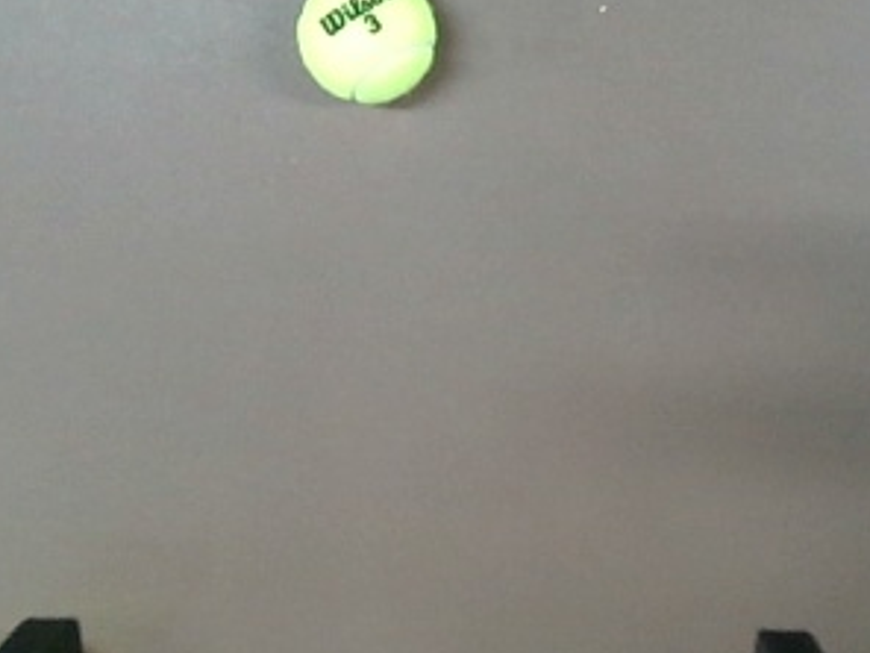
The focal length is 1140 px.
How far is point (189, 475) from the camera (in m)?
0.64
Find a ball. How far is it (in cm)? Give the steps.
Position in the image: (368, 22)
Opposite edges: (298, 35), (436, 35)
Span in pixels = 436 - 298 = 138 px
True span ~ 6.7 cm
Distance = focal length * true span / span in pixels = 1140 * 6.7 / 138 = 55.3 cm
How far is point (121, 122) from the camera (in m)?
0.61
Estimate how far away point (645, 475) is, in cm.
63.9
